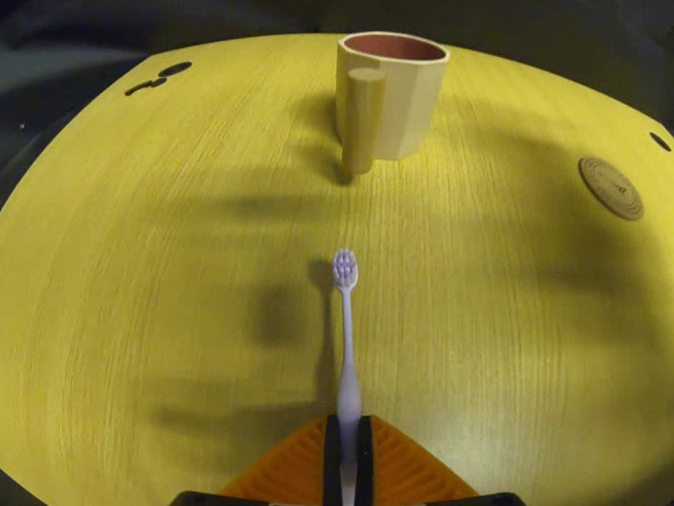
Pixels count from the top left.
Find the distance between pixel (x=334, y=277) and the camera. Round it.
0.17 meters

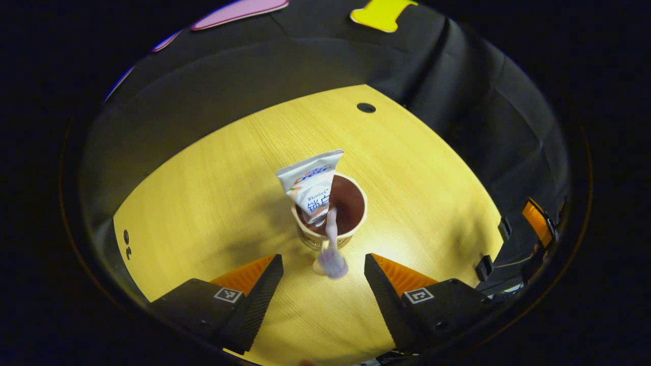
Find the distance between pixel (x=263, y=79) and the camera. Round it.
0.24 meters

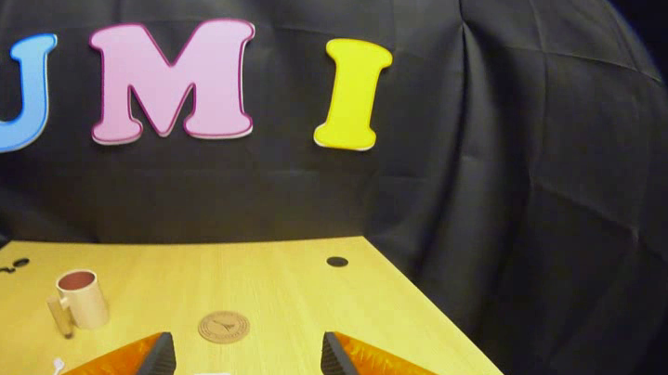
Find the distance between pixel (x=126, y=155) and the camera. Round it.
0.53 meters

